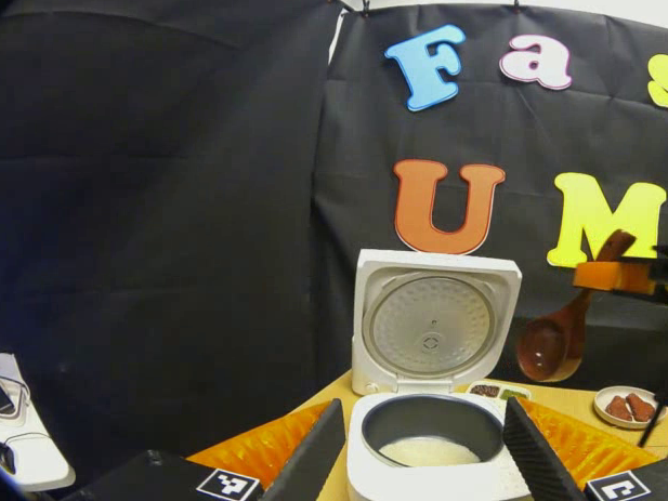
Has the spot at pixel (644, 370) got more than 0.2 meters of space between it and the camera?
Yes

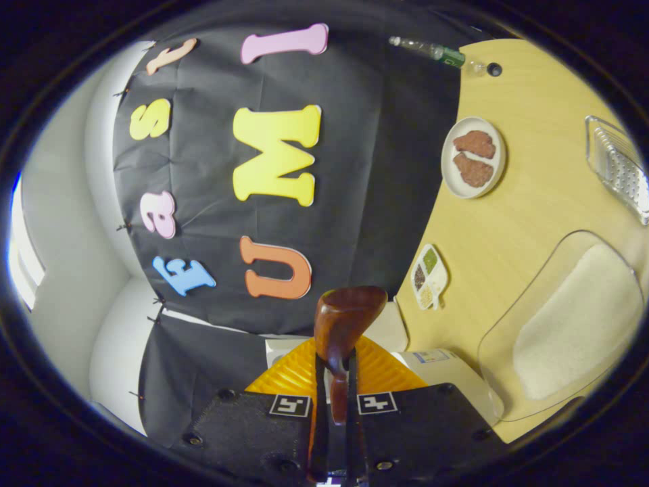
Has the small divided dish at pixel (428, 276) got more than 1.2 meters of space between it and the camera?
No

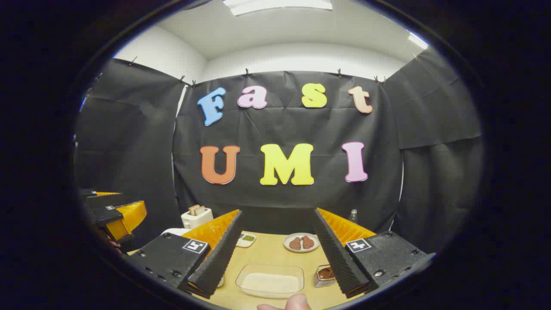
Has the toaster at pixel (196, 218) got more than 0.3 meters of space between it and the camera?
Yes

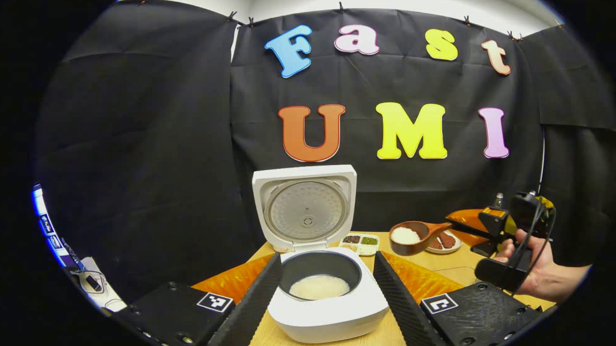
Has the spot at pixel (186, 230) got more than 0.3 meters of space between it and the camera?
Yes

